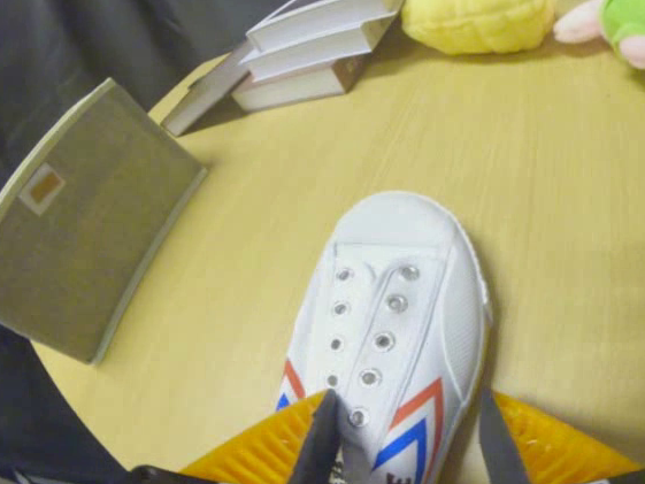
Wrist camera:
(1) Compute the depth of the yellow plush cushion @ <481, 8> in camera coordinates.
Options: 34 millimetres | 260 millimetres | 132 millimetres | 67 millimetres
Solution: 260 millimetres
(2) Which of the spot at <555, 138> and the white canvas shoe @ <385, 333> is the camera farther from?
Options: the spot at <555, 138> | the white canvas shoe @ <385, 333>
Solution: the spot at <555, 138>
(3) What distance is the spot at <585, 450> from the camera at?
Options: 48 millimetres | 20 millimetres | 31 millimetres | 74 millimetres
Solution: 74 millimetres
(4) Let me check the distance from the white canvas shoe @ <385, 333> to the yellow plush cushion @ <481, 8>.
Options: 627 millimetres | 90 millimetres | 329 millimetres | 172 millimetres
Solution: 329 millimetres
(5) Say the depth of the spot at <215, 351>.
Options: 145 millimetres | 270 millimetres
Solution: 270 millimetres
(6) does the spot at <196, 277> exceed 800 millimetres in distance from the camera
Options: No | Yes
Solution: No
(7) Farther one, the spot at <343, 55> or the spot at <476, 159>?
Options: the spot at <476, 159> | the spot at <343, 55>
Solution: the spot at <343, 55>
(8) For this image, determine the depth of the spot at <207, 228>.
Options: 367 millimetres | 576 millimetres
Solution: 367 millimetres
